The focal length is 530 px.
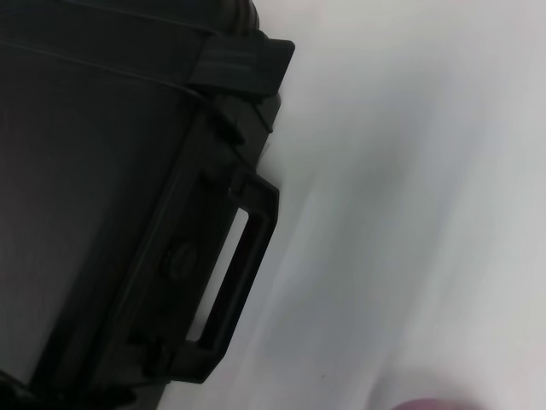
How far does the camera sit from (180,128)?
0.240 meters

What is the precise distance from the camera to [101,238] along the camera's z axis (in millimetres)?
229

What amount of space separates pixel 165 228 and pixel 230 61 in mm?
82

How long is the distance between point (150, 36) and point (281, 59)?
0.066 m

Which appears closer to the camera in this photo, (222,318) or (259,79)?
(259,79)

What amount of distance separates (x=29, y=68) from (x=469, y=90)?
9.61 inches

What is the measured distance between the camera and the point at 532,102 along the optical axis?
1.029ft

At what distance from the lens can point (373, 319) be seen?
311 millimetres

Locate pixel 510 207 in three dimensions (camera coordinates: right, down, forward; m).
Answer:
(0.145, 0.004, 0.307)

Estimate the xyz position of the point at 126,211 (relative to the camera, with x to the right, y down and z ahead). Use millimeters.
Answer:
(-58, 5, 233)

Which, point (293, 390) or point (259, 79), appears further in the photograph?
point (293, 390)

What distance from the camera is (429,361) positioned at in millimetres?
303

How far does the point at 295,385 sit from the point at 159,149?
16.5cm

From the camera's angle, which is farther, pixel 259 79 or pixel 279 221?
pixel 279 221

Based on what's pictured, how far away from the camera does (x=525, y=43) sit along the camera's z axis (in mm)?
319

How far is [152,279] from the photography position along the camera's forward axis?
253mm

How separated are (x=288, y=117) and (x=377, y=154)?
0.201 ft

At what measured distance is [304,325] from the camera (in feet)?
1.039

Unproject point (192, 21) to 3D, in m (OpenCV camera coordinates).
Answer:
(-0.031, -0.082, 0.246)

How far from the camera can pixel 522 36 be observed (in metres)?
0.320

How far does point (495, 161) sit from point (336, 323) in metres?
0.133
